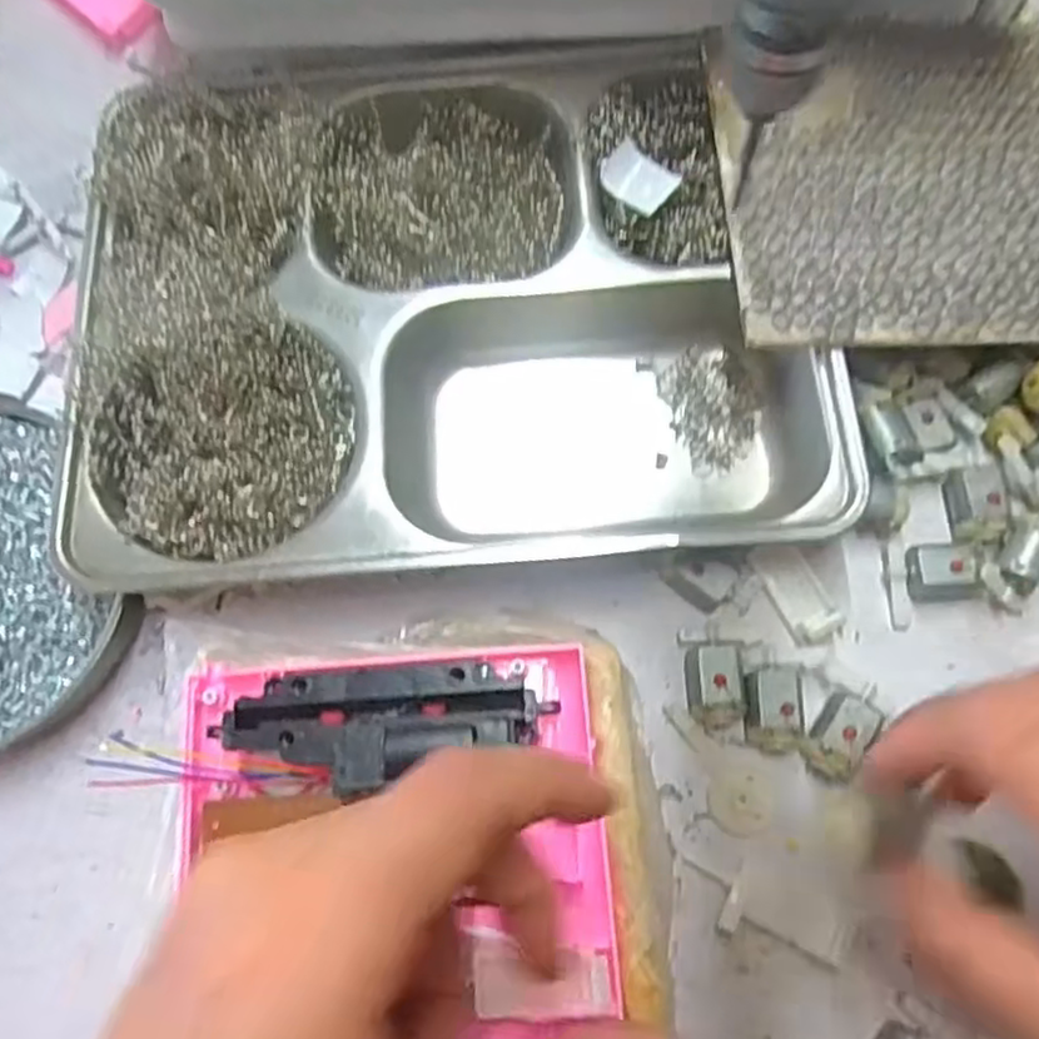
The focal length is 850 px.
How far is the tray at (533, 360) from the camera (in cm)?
33.3
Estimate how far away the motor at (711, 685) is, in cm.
30.6
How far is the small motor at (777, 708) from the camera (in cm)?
30.2
